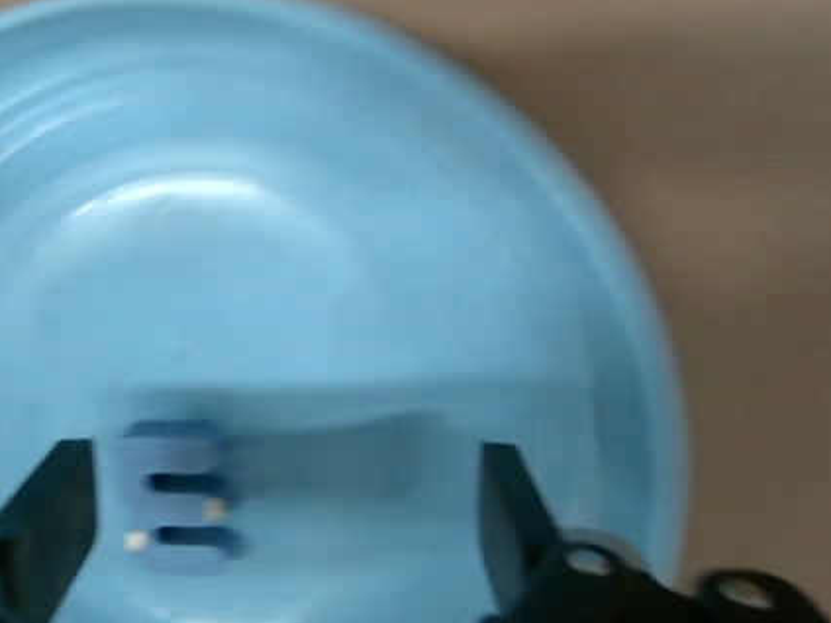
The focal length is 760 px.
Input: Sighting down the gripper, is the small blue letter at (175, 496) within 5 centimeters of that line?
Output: Yes.
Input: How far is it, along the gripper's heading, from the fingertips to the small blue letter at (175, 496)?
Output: 0.012 meters.
